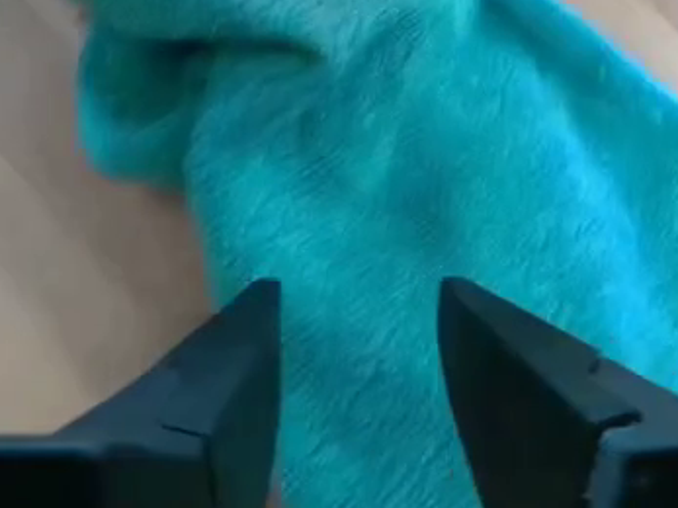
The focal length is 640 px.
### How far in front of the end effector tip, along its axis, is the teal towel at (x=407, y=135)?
~59 millimetres.

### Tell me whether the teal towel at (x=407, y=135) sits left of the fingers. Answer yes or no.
No.

